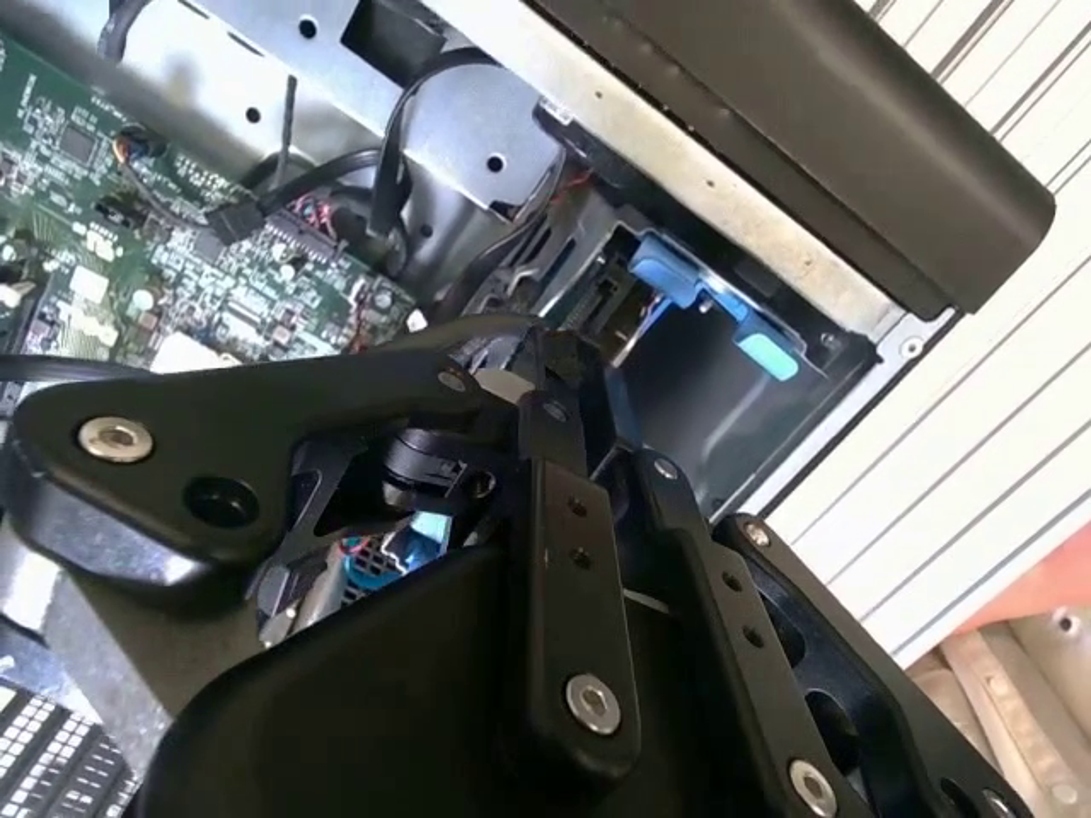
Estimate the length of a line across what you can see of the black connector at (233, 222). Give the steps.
Actual span ~ 2.0 cm
Edges: (212, 231), (261, 211)
Span in the image = sqrt((261 - 212)**2 + (231 - 211)**2) = 53 px
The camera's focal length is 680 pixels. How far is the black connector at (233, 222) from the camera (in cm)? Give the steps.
Distance from the camera = focal length * actual span / span in the image = 680 * 2.0 / 53 = 25.7 cm
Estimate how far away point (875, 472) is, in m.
0.36
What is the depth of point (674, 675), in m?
0.08
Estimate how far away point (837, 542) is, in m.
0.38
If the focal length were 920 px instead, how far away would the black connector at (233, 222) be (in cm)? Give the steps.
Distance from the camera = focal length * actual span / span in the image = 920 * 2.0 / 53 = 34.7 cm
